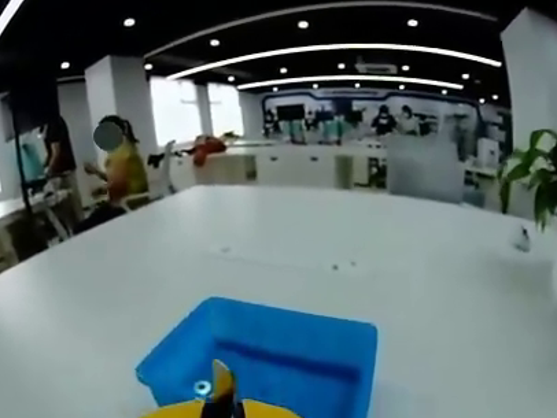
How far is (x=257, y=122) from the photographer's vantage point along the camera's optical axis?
5.78 meters

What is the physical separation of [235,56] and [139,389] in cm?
540.3

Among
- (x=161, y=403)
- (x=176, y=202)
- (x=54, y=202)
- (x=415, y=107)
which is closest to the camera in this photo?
(x=161, y=403)

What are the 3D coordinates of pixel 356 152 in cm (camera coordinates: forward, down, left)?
(276.9, -56.3, -76.8)

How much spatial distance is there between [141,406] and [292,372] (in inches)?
5.57

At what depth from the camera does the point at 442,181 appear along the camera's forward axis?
1.38 m

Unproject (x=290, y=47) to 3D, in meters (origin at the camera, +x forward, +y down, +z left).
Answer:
(4.312, -2.689, -0.313)

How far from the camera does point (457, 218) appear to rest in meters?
0.70

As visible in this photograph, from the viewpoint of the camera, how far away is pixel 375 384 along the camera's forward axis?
22.1 centimetres

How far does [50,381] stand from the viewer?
0.626ft

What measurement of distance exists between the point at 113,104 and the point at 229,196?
11.700 feet

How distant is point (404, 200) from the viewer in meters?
0.86

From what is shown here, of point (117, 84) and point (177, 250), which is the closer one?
point (177, 250)

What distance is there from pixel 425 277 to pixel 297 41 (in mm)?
4845

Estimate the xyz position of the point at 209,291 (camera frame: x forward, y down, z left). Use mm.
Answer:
(384, 114, 95)

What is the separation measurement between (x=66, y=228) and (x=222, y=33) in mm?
3587

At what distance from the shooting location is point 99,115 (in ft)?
11.72

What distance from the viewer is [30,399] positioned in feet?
0.53

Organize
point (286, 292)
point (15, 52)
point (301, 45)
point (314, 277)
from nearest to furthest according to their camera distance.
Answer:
point (286, 292) < point (314, 277) < point (15, 52) < point (301, 45)

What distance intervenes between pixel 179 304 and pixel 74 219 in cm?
227.0

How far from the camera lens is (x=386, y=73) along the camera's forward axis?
4874 mm

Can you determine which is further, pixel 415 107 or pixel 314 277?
pixel 415 107

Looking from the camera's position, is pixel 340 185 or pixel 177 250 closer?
pixel 177 250
